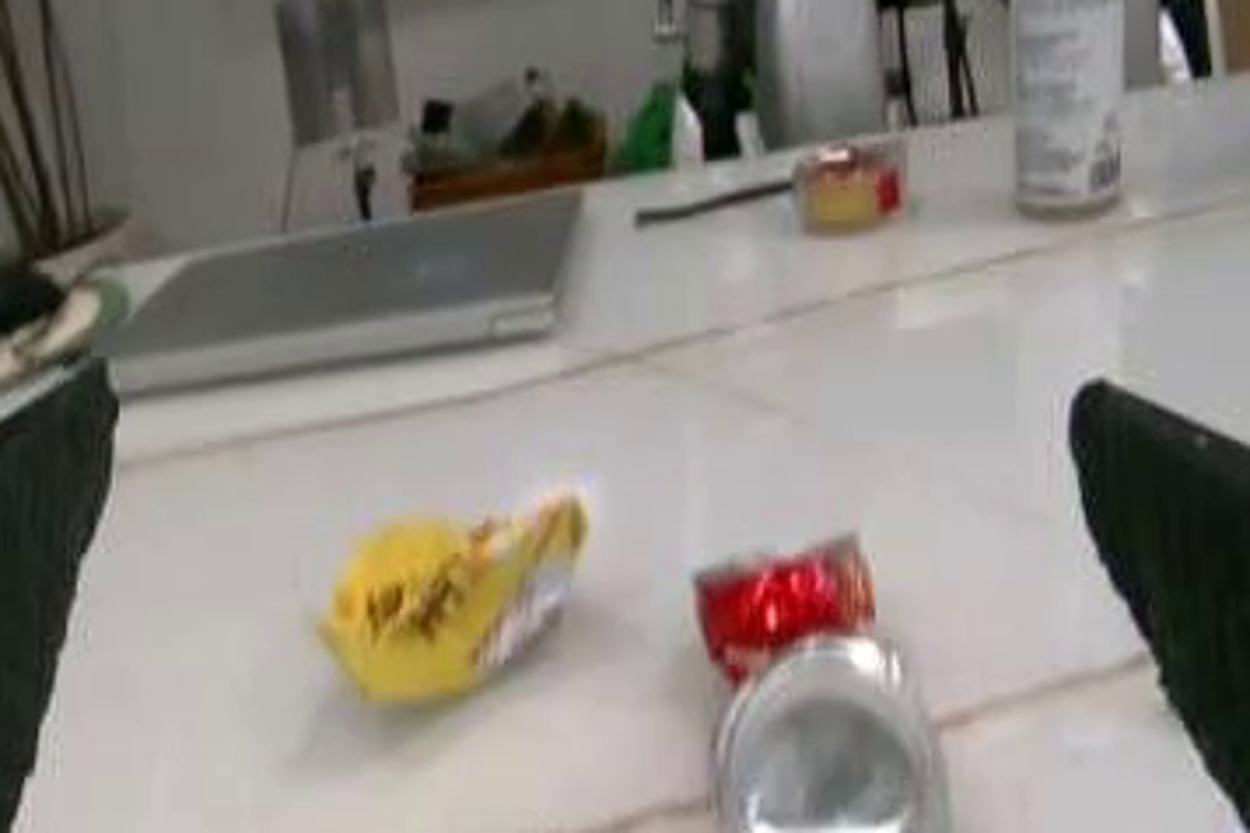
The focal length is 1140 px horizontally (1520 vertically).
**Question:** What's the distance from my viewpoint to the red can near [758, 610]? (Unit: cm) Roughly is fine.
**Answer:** Approx. 34cm.

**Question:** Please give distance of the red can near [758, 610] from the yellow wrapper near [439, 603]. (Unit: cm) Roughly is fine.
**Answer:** Approx. 10cm.

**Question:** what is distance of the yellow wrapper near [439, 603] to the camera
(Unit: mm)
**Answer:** Approx. 381mm.

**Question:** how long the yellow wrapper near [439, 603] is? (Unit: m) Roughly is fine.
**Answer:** Approx. 0.09m.

